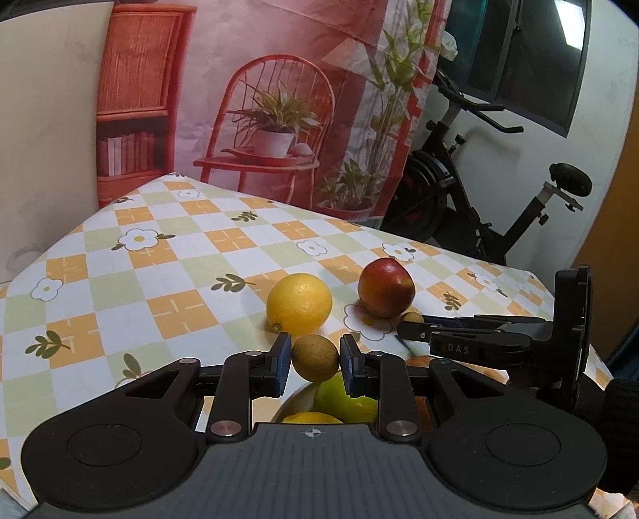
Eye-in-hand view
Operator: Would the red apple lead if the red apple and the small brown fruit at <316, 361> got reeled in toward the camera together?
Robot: no
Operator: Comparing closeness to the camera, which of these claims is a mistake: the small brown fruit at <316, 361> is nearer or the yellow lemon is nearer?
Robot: the yellow lemon is nearer
